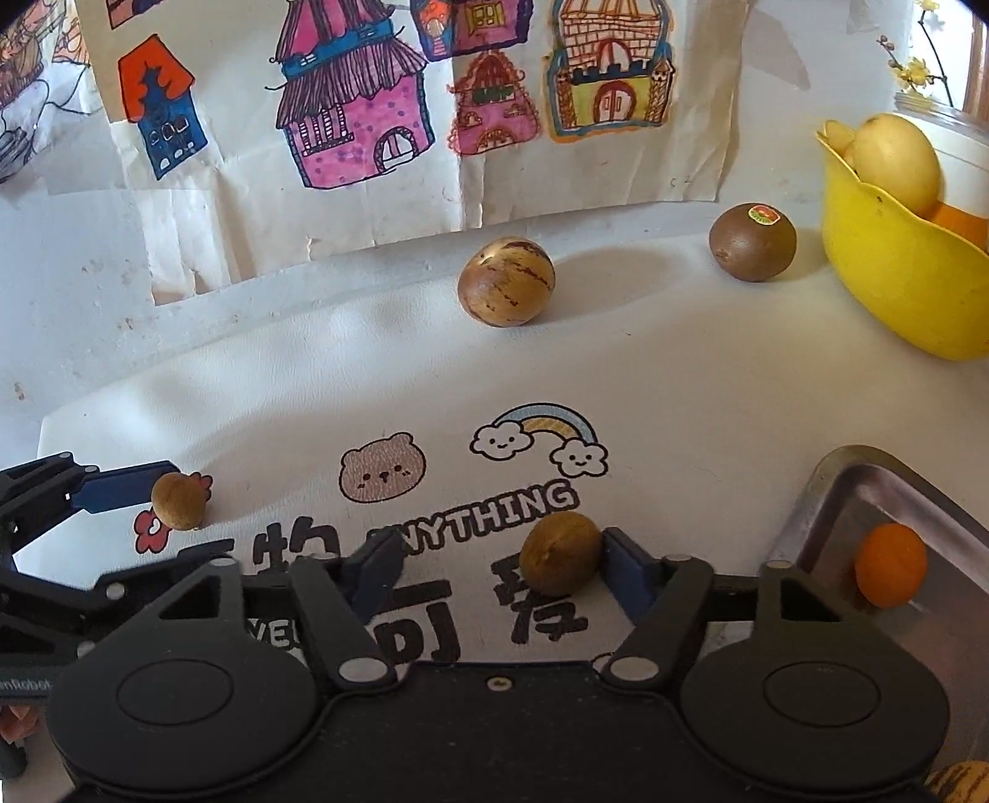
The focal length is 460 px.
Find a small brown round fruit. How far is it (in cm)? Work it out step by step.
Location: (561, 553)
Endpoints: (522, 546), (598, 562)
Span in pixels = √((598 − 522)² + (562 − 546)²) = 78 px
Real span ≈ 2.6 cm
Distance from the camera = focal length × real span ÷ span in pixels = 460 × 2.6 ÷ 78 = 15.3 cm
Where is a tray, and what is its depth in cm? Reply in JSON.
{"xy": [866, 476], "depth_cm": 15.9}
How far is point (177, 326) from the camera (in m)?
0.244
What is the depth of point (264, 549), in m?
0.172
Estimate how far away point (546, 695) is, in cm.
5.1
